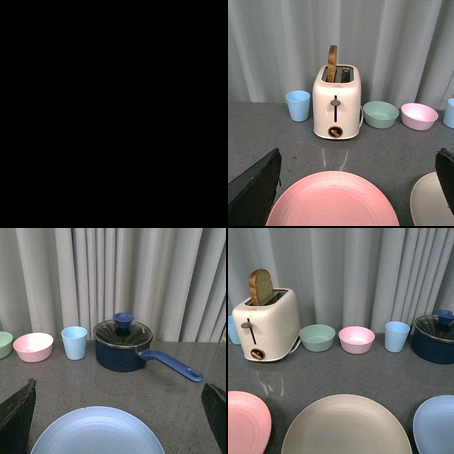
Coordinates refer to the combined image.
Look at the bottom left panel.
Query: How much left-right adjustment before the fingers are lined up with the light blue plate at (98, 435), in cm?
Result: 1.3 centimeters to the left
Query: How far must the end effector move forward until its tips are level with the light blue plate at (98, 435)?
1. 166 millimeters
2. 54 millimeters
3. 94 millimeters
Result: 1
